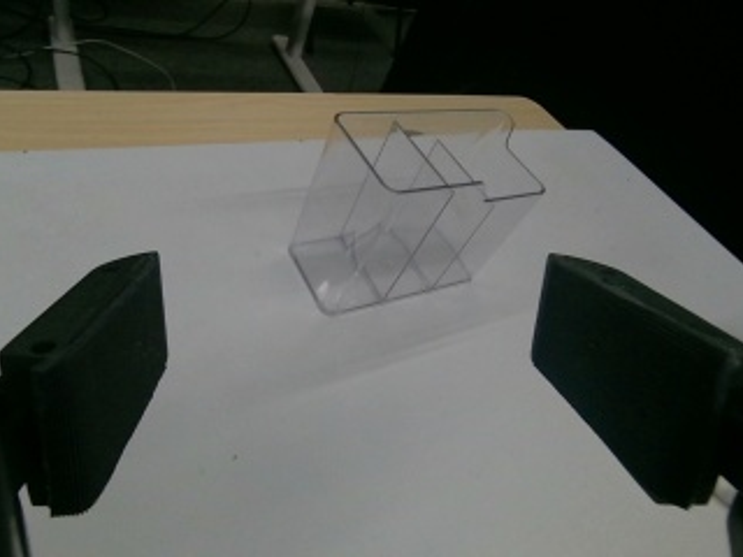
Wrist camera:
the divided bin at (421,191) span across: 5.7 inches
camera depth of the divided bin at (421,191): 9.3 inches
